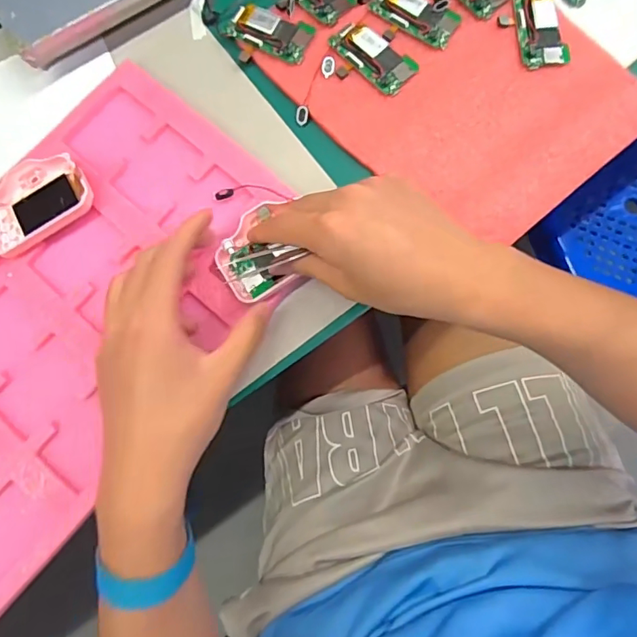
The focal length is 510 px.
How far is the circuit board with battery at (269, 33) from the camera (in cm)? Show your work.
Endpoints: (226, 22), (304, 54)
True span ~ 7.1 cm
Apparent span = sqrt((304 - 226)**2 + (54 - 22)**2) = 84 px
Distance = focal length * true span / apparent span = 510 * 7.1 / 84 = 43.1 cm
